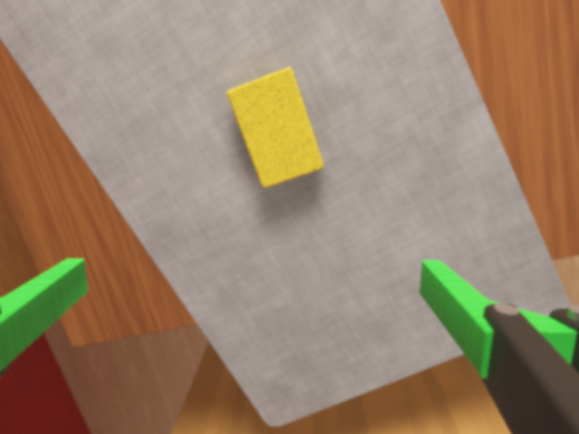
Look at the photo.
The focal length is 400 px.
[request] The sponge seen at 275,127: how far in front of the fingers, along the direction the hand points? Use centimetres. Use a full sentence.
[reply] Projected onto the approach axis, the distance from the fingertips to the sponge seen at 275,127 comes to 29.5 cm.
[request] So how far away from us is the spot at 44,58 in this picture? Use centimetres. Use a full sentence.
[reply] Measured from the camera, the spot at 44,58 is 42.7 cm away.
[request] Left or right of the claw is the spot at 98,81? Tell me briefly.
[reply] The spot at 98,81 lies to the gripper's left.
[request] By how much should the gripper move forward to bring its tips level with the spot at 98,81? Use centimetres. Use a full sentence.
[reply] The spot at 98,81 lies ahead of the gripper tips, along the gripper axis, by 33.2 cm.
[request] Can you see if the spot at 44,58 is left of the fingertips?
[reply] yep
